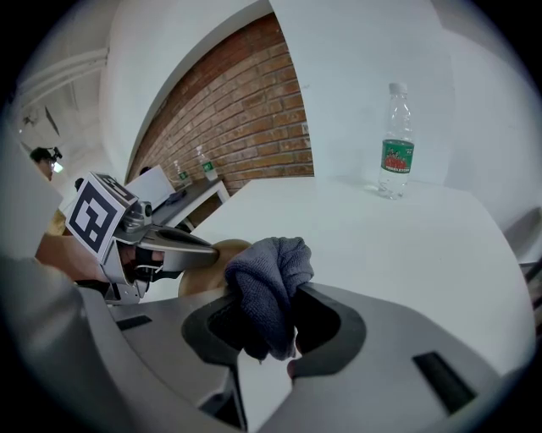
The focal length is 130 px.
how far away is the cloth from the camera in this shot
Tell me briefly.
8.4 centimeters, roughly.
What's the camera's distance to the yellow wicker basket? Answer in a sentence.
I can't spot any yellow wicker basket.
